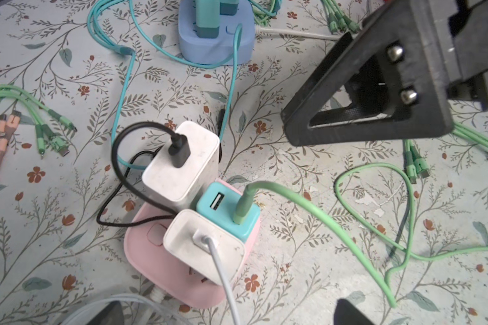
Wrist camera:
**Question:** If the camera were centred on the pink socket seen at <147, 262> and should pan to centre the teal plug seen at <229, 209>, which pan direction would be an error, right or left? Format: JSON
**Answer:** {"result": "left"}

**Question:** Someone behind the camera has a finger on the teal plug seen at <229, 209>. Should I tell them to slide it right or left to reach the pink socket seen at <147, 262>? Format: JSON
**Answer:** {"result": "left"}

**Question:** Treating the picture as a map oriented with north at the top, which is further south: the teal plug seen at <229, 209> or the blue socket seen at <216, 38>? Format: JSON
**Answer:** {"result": "the teal plug"}

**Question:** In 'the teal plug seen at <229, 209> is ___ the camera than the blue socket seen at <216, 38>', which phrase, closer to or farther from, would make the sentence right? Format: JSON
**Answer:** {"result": "closer to"}

